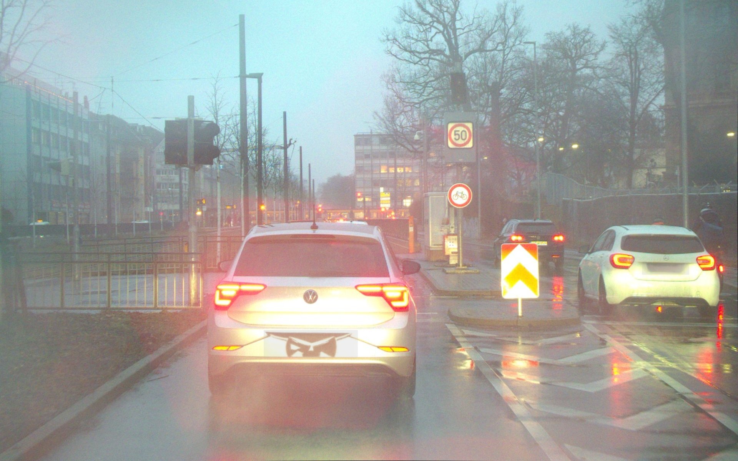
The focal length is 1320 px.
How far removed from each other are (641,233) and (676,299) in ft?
3.70

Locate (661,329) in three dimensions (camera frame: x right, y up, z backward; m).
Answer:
(4.04, -1.41, -18.02)

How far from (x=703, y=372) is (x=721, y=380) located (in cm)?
31

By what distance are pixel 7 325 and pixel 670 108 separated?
30.3 ft

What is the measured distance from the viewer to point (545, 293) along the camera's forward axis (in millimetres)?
18253

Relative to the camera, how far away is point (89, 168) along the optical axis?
31.6 metres

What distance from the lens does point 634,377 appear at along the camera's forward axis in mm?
18032

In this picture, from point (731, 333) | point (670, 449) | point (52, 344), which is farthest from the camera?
point (731, 333)

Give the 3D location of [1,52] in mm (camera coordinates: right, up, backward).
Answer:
(-4645, 2199, -16773)

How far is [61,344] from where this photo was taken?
14.7 meters

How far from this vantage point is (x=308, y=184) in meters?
9.94

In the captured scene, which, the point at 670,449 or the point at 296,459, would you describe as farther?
the point at 670,449

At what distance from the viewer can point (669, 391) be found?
17.9m

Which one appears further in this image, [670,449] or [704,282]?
[704,282]

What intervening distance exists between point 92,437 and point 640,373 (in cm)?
1192

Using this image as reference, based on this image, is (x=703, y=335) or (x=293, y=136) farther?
(x=703, y=335)

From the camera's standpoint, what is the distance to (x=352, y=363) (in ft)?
32.5

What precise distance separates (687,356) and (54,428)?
11.2 metres

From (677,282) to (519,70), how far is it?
43.6ft

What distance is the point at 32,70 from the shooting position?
55.5 ft

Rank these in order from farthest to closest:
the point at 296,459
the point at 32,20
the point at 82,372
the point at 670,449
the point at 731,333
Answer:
the point at 731,333, the point at 670,449, the point at 32,20, the point at 82,372, the point at 296,459

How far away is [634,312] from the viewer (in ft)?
59.4

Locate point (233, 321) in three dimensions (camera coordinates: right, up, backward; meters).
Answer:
(-1.01, -0.72, -9.95)
